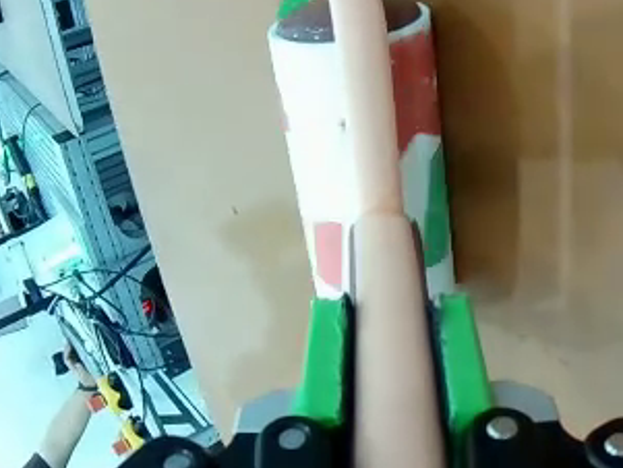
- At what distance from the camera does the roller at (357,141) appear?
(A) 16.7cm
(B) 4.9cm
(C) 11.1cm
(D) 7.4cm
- (A)
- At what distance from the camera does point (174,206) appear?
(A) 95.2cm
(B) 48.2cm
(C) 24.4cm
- (B)
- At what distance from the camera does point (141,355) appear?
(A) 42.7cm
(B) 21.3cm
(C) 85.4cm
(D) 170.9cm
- (D)
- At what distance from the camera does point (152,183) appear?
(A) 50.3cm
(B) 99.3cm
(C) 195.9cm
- (A)
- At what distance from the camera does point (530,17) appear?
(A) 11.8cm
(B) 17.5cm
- (B)
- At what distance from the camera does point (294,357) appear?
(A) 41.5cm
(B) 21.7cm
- (A)
